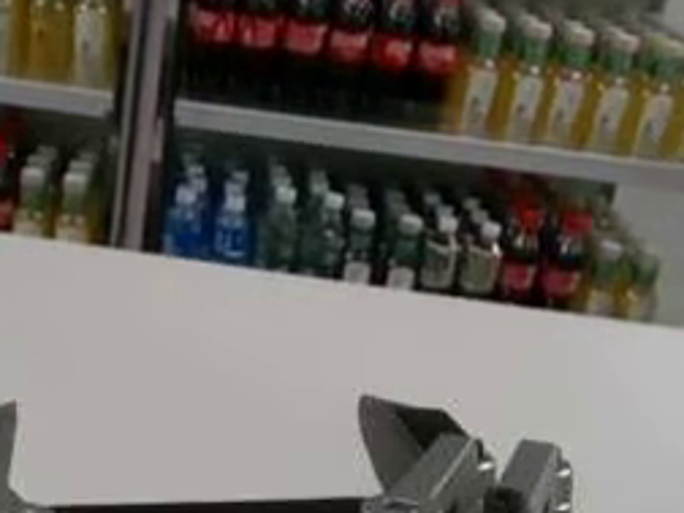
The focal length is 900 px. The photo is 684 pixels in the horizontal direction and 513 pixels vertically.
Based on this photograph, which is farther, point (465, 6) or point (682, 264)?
point (682, 264)

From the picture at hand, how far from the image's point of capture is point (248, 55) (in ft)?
4.634

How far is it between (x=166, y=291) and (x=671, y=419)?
1.076 feet

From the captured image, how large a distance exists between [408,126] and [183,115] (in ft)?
1.180

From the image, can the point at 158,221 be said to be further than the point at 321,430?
Yes

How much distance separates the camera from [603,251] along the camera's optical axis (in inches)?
62.65

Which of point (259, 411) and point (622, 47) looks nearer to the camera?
point (259, 411)

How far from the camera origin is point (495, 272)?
5.153 ft

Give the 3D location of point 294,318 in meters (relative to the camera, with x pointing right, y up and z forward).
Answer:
(-0.034, -0.042, 0.604)

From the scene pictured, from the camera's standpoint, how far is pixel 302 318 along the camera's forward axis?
23.90 inches

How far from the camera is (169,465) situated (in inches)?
16.88

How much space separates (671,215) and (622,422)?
131.8 centimetres

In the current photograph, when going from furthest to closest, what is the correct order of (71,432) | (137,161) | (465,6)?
(465,6), (137,161), (71,432)

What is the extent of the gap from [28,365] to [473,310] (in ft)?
1.078

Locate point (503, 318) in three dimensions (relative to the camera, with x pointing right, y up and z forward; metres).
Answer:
(0.113, -0.045, 0.667)

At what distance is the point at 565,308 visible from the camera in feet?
5.323

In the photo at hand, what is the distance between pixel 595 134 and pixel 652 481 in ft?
3.590

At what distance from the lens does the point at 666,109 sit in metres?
1.533

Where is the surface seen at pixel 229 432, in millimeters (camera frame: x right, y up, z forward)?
(-60, -92, 464)

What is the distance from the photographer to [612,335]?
2.234 ft

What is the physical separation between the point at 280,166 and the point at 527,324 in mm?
1018

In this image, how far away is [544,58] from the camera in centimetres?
148.4

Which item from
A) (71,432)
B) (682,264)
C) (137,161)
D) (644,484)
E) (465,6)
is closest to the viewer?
(71,432)
